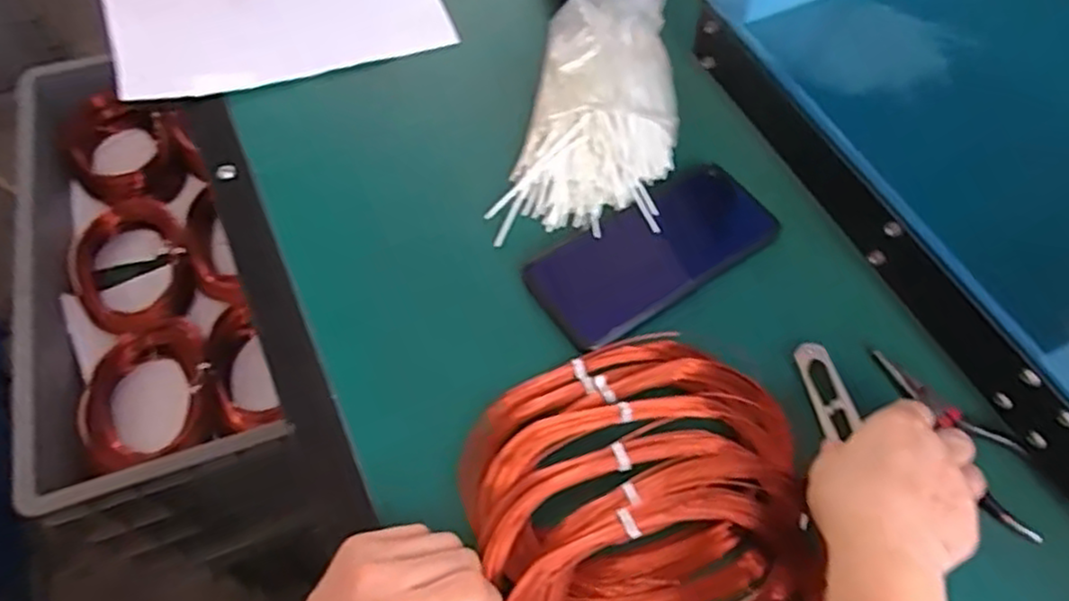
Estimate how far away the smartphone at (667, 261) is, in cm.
47.1
